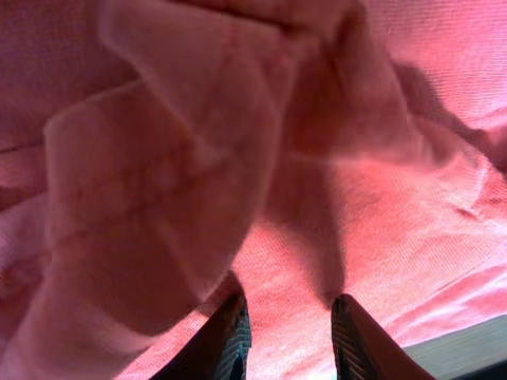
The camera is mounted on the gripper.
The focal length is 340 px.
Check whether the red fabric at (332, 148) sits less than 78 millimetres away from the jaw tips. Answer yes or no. yes
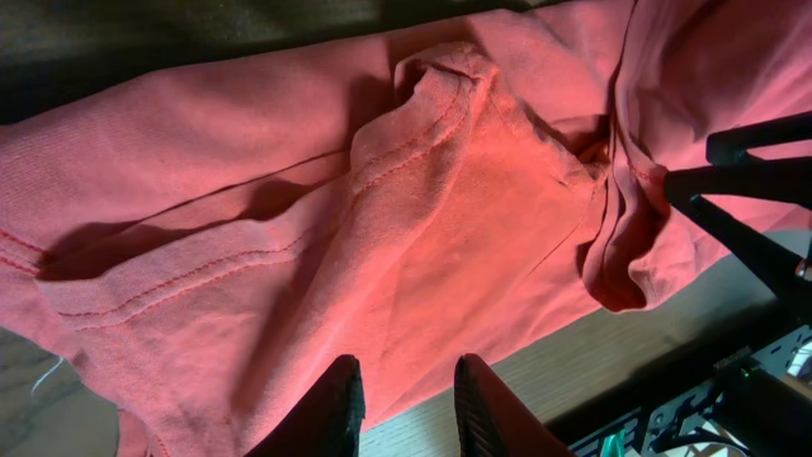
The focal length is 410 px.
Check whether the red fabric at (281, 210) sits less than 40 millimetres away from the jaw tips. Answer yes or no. no
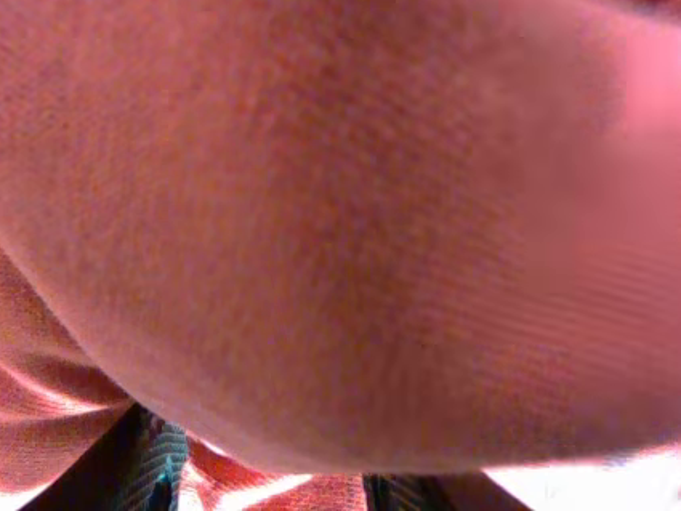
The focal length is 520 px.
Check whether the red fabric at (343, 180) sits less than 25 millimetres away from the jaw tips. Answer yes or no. no
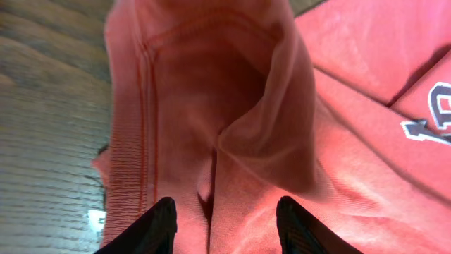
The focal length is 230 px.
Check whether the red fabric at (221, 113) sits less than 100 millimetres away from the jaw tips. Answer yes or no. yes
